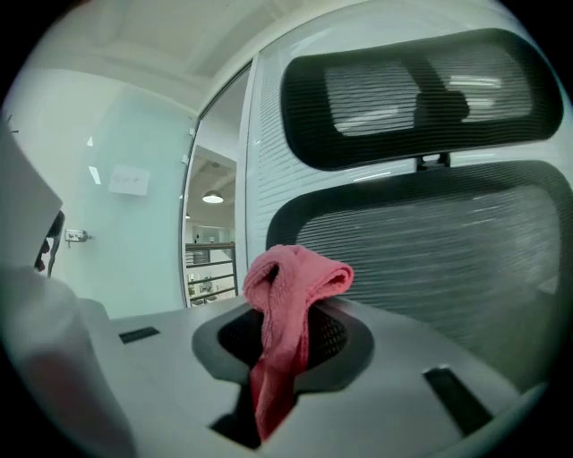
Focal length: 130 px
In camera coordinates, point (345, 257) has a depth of 164 millimetres.
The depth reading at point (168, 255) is 856 millimetres.
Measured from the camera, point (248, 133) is 453 millimetres away.
